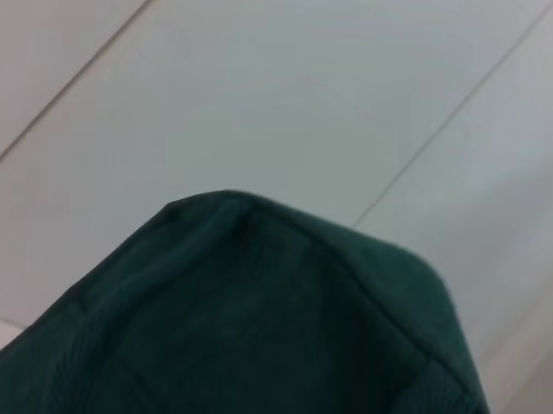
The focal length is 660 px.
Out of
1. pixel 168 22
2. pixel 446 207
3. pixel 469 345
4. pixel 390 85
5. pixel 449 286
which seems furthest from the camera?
pixel 469 345

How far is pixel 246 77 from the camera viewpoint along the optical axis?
0.50 meters

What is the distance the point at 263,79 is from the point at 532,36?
367 mm

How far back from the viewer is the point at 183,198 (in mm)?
523

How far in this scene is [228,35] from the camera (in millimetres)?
468

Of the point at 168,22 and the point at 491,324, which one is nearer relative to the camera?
the point at 168,22

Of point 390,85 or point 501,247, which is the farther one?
point 501,247

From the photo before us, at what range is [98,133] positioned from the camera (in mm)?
450

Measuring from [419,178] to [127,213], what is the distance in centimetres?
35.5

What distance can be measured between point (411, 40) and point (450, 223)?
314 millimetres

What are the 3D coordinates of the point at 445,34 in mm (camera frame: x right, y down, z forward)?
(159, -163, 620)

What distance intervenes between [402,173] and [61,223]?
369 millimetres

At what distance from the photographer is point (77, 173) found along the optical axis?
45.7 centimetres

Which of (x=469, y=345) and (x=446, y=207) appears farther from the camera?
(x=469, y=345)

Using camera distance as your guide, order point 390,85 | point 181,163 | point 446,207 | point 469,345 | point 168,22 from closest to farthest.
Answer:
point 168,22 < point 181,163 < point 390,85 < point 446,207 < point 469,345

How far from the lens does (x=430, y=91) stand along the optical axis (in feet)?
2.15

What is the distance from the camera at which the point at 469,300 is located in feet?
3.33

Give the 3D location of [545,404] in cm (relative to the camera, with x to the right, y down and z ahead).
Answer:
(60.0, 44.1, 149.0)

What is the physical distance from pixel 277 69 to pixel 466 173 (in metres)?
0.36

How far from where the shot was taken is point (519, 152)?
0.85m

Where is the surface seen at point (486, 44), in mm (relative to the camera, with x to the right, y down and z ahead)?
(215, -167, 672)

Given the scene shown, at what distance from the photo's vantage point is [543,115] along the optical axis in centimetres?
83.4

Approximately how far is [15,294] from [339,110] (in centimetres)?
29.9
